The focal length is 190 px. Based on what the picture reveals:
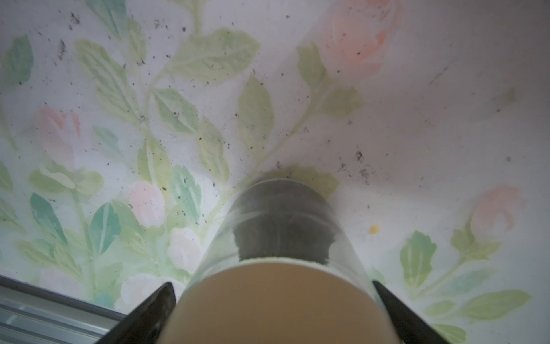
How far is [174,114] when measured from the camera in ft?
0.449

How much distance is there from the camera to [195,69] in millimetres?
128

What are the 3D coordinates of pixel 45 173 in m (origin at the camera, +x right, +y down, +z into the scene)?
(-0.181, -0.005, 0.155)

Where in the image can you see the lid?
[277, 306]

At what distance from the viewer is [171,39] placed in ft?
0.405

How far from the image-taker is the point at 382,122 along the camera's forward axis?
0.131 meters

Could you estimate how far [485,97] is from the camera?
123 mm

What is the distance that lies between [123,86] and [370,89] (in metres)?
0.167

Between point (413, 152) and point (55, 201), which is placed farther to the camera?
point (55, 201)

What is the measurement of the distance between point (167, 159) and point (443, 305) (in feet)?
0.883

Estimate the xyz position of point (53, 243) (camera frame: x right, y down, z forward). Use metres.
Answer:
(-0.199, 0.054, 0.176)

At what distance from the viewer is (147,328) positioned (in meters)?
0.072

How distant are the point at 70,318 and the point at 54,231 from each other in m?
0.106

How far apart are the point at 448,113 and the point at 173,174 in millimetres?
199

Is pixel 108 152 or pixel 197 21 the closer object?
pixel 197 21

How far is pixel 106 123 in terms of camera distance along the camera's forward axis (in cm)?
14.1

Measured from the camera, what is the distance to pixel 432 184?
142 mm

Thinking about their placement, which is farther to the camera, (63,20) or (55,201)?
(55,201)
